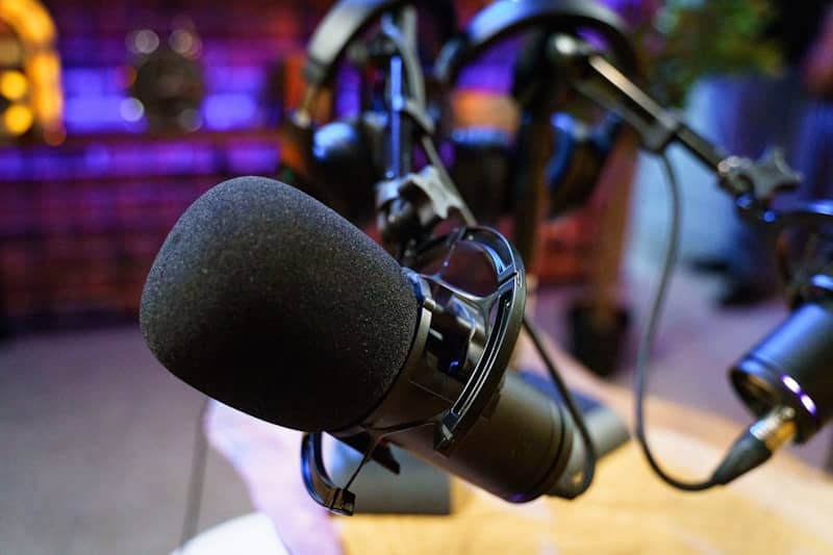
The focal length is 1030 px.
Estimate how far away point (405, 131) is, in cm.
60.9
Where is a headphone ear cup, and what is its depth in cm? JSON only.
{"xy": [577, 160], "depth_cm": 78.4}
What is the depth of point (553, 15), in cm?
67.3
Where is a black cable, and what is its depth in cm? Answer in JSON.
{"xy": [652, 332], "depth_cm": 71.1}
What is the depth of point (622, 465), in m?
0.80
